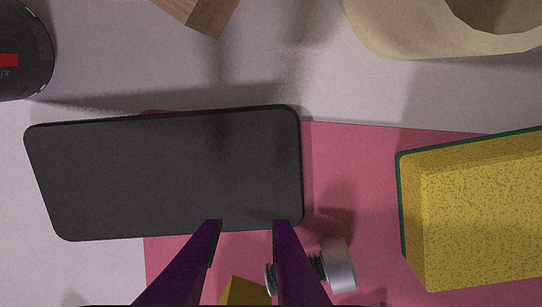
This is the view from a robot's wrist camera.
Q1. Say the depth of the sponge at <472, 210>.
A1. ~13.7 centimetres

Q2. How far from the camera would you say the bolt at <325, 267> is?
A2. ~16.0 centimetres

Q3. Which one is deeper in the image, the phone at <169, 172> or the spot at pixel <42, 293>?
A3. The spot at pixel <42, 293>

Q4. Tell me the distance from the viewpoint to the spot at pixel <82, 300>.
A4. ~20.1 centimetres

Q5. please estimate depth for the spot at pixel <309, 61>
A5. ~15.1 centimetres

